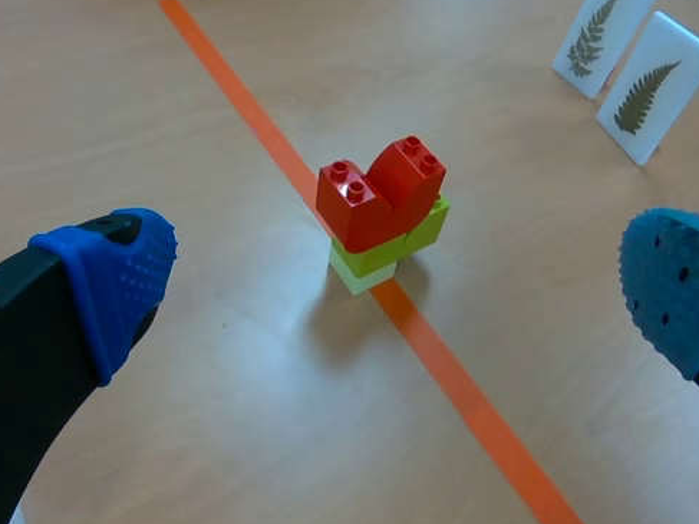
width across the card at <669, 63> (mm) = 57
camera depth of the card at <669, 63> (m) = 0.416
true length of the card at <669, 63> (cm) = 10.4
